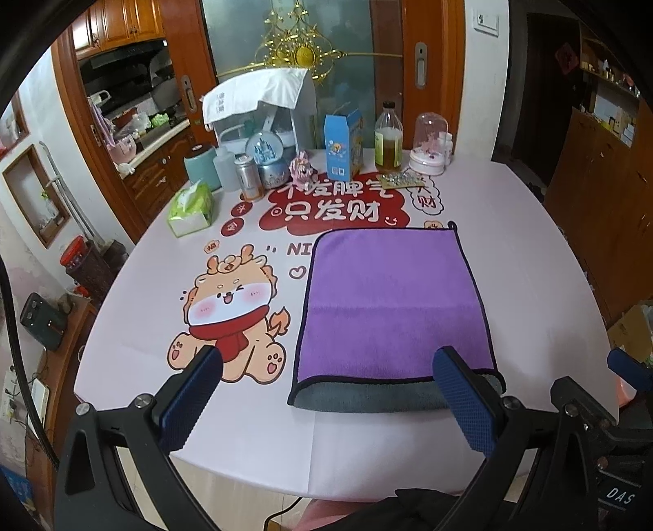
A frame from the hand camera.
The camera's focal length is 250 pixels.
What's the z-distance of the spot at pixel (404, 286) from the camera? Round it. approx. 0.39 m
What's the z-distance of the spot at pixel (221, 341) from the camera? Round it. approx. 0.37 m
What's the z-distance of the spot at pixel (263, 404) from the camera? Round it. approx. 0.30 m
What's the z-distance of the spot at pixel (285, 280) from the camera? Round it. approx. 0.43 m
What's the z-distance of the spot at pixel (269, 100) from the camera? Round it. approx. 0.50 m
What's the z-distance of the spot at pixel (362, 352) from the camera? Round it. approx. 0.33 m
